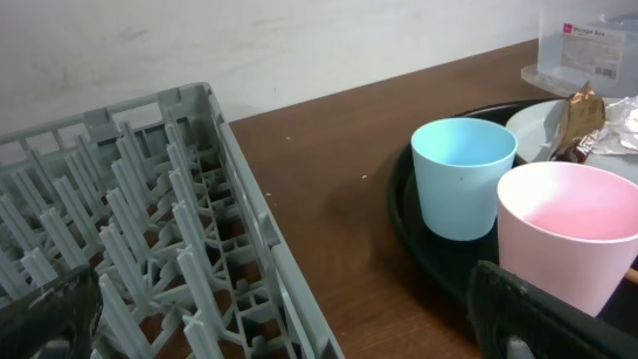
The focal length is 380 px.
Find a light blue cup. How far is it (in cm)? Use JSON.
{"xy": [464, 147], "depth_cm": 32.6}
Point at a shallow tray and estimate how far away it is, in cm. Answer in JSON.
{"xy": [448, 259], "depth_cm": 30.6}
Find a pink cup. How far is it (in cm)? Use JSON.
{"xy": [578, 214], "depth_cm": 24.7}
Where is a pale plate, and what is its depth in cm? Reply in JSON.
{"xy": [532, 124], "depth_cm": 43.1}
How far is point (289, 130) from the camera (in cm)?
56.7
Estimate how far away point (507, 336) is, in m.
0.08
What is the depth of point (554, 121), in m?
0.43
